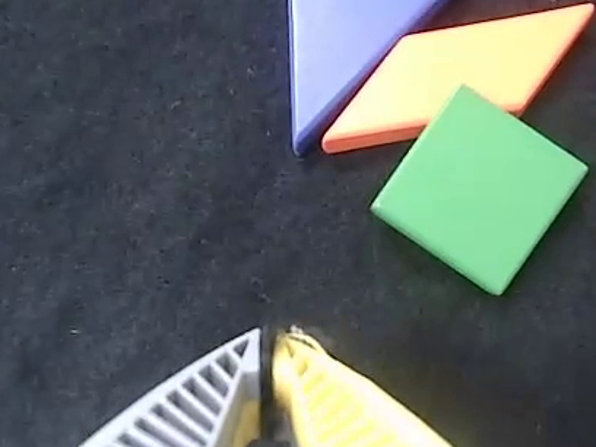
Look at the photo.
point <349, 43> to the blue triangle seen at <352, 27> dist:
4 millimetres.
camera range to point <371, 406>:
105 millimetres.
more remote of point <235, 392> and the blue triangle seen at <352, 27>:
The blue triangle seen at <352, 27>.
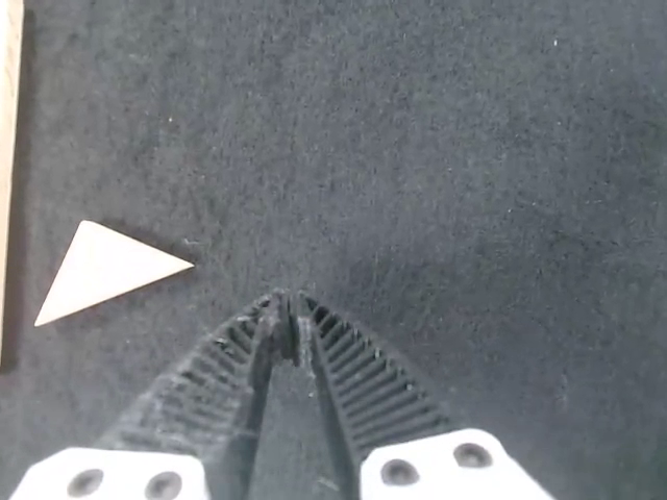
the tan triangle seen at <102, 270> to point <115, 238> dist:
11 millimetres.
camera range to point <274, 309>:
121 millimetres.
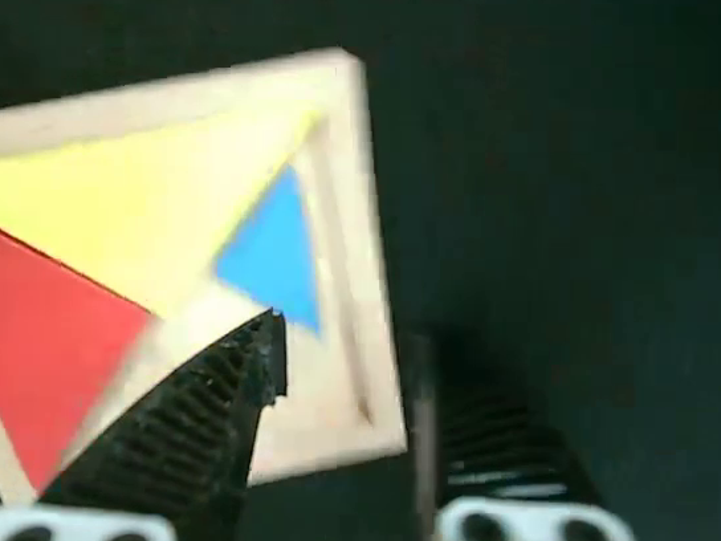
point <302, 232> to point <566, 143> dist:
80 millimetres.
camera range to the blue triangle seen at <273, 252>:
167 millimetres.
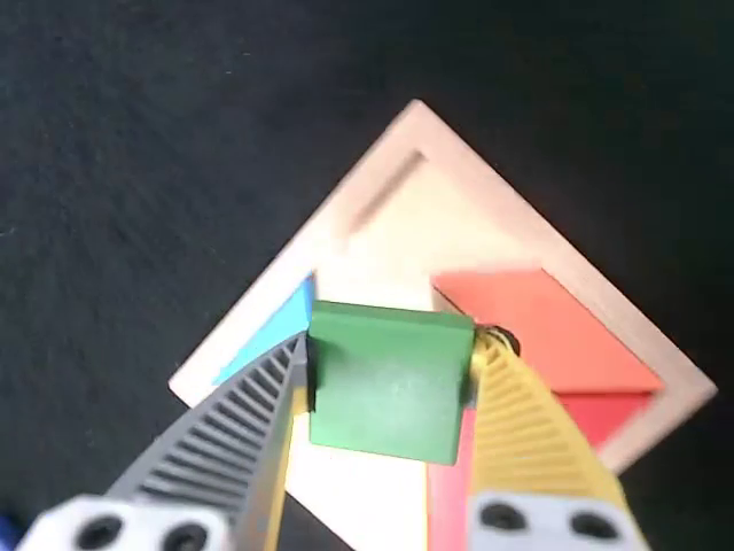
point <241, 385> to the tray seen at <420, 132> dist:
82 millimetres.
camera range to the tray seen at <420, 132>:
144 millimetres.
